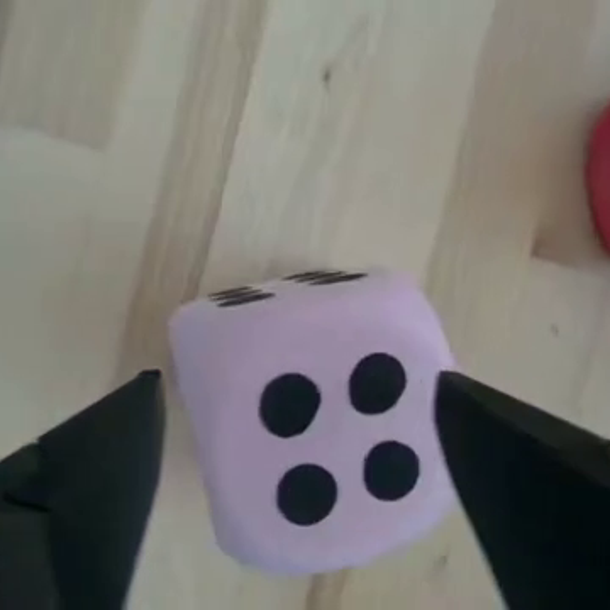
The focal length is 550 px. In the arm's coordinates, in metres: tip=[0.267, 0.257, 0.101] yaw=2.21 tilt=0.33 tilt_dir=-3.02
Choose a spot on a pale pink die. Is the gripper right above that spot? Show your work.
Pale pink die: pixel (309, 331)
Going straight down, the gripper lands at: (269, 360)
Error right in the image ≈ 0.010 m
Error up in the image ≈ 0.007 m
Image right, in the arm's axes = (cos(yaw), sin(yaw)) = (cos(2.21), sin(2.21)) = (-0.597, 0.803)
Image up, in the arm's axes = (-sin(yaw), cos(yaw)) = (-0.803, -0.597)
Move = error right × image right + error up × image up = 0.010 × (-0.597, 0.803) + 0.007 × (-0.803, -0.597) = (-0.012, 0.004) m
Target = tip + move = (0.267, 0.257) + (-0.012, 0.004) = (0.255, 0.261) m
Distance to move = √((-0.012)² + 0.004²) = 0.013 m
Lined up (within 0.02 m)? 0.013 < 0.02, so yes
